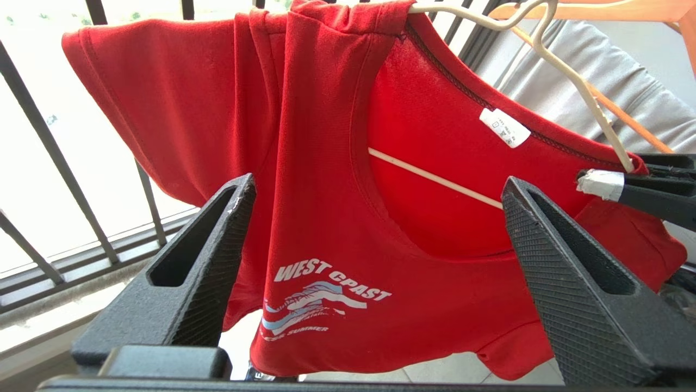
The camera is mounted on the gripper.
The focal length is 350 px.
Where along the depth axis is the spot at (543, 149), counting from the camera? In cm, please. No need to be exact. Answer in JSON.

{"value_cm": 25}

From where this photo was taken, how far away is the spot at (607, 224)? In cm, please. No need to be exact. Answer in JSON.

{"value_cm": 27}

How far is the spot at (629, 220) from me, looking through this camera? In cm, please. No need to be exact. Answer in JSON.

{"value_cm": 26}

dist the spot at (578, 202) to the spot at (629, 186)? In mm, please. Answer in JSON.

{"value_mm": 41}

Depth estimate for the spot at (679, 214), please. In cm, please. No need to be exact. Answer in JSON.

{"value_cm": 21}

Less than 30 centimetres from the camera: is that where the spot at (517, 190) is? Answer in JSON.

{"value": true}

